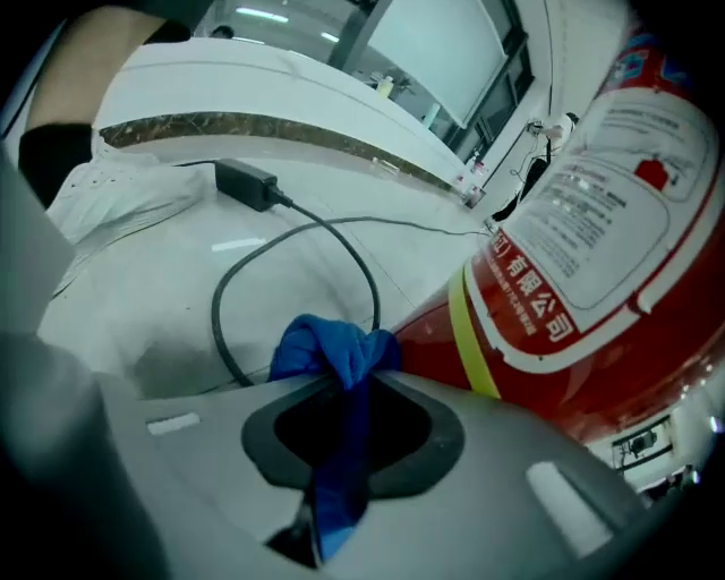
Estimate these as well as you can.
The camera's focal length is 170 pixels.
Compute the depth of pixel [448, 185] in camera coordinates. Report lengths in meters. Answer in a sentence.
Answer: The z-distance from the camera to pixel [448, 185] is 1.639 m.
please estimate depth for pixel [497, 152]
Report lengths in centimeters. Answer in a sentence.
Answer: The range from the camera to pixel [497, 152] is 173.9 cm.
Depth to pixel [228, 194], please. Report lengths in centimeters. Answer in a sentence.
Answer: Pixel [228, 194] sits 24.2 cm from the camera.
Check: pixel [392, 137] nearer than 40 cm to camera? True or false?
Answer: False
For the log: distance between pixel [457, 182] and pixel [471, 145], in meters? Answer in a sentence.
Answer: The Euclidean distance from pixel [457, 182] to pixel [471, 145] measures 0.998 m.
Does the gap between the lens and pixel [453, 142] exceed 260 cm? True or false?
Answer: False
